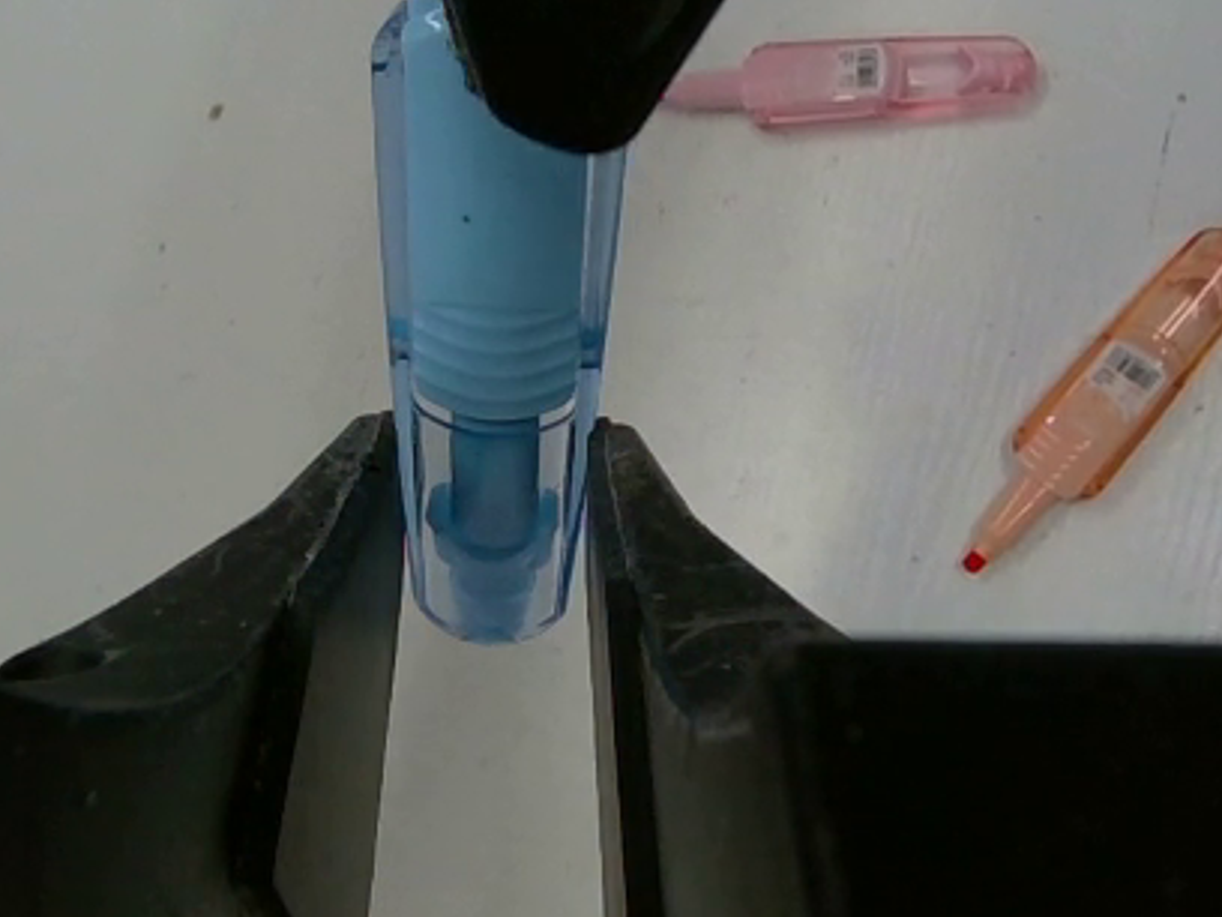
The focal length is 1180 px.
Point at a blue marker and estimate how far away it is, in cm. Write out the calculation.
Position in the image: (498, 220)
Opposite edges: (388, 314), (606, 303)
Size in the image = sqrt((606 - 388)**2 + (314 - 303)**2) = 218 px
True size ~ 2.5 cm
Distance = focal length * true size / size in the image = 1180 * 2.5 / 218 = 13.5 cm
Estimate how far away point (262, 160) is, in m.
0.438
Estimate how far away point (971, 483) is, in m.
0.333
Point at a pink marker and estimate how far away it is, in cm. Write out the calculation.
Position in the image: (813, 82)
Opposite edges: (848, 39), (852, 117)
Size in the image = sqrt((852 - 848)**2 + (117 - 39)**2) = 78 px
True size ~ 2.5 cm
Distance = focal length * true size / size in the image = 1180 * 2.5 / 78 = 37.8 cm
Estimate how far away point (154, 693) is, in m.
0.065
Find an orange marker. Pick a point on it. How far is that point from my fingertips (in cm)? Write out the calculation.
Where the fingertips would meet: at (498, 452), depth ~ 14.9 cm
Orange marker: at (1079, 436), depth ~ 31.6 cm
Forward = object depth - fingertip depth = 31.6 - 14.9 = 16.7 cm
Right of the fingertips ~ 15.1 cm
Down from the fingertips ~ 1.5 cm
Straight-line distance = sqrt(forward**2 + right**2 + down**2) = sqrt(16.7**2 + 15.1**2 + 1.5**2) = 22.6 cm
